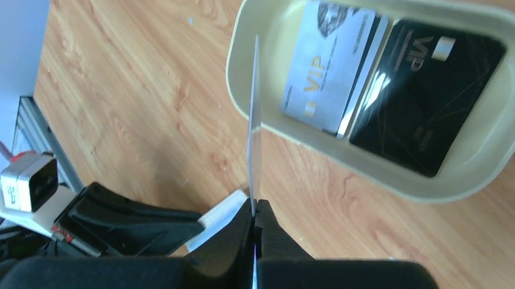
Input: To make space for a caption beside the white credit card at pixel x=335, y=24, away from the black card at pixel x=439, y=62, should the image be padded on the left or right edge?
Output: left
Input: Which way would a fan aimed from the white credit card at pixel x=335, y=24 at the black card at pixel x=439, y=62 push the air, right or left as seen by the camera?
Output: right
